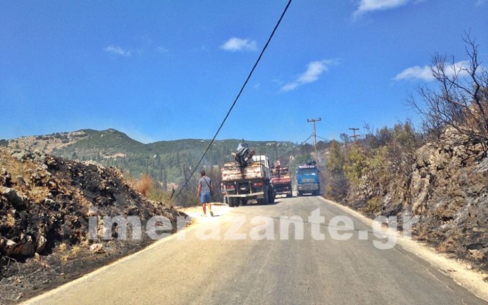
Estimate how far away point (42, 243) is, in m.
6.191
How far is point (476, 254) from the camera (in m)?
6.582
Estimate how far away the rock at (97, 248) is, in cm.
726.6
